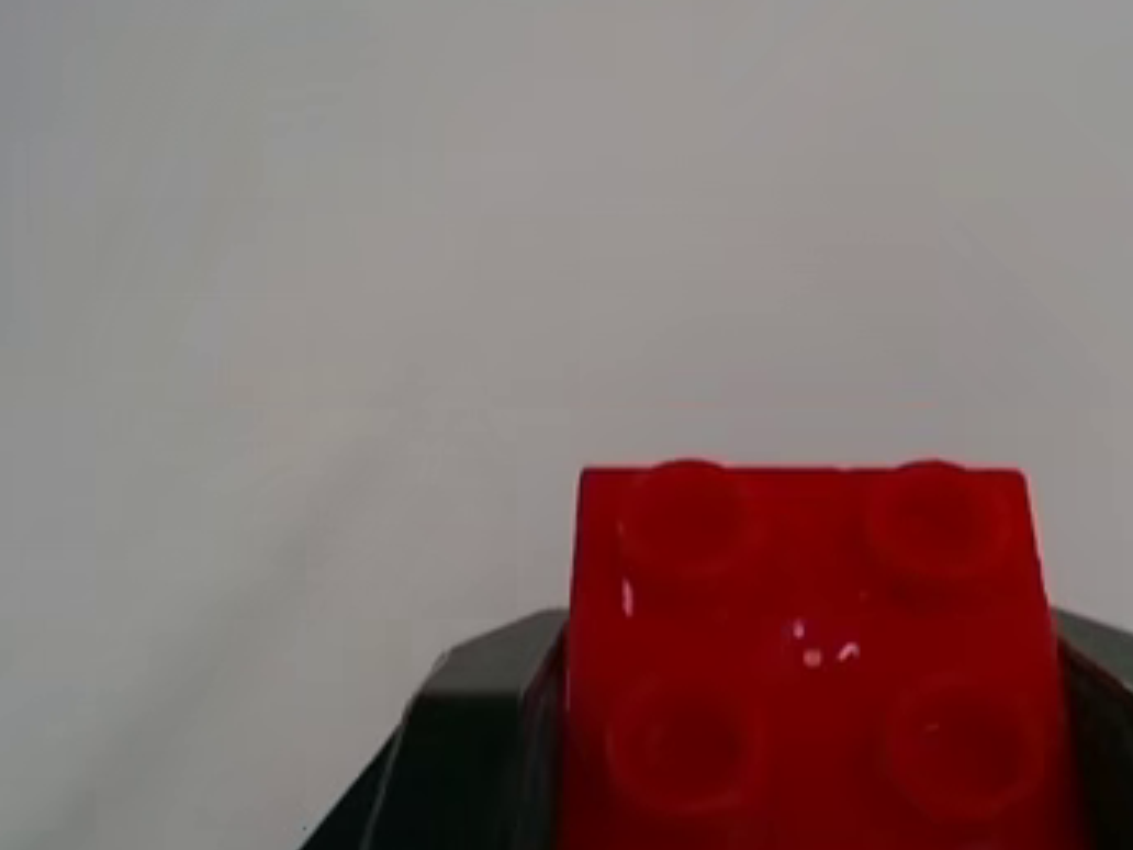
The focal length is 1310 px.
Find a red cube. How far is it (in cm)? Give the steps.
Position in the image: (815, 749)
Opposite edges: (564, 764), (1072, 764)
Size in pixels = 1072 − 564 = 508 px
True size ≈ 3.0 cm
Distance from the camera = focal length × true size ÷ size in pixels = 1310 × 3.0 ÷ 508 = 7.7 cm
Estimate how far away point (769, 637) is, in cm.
8.2
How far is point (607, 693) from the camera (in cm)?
8.1
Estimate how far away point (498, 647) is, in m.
0.084
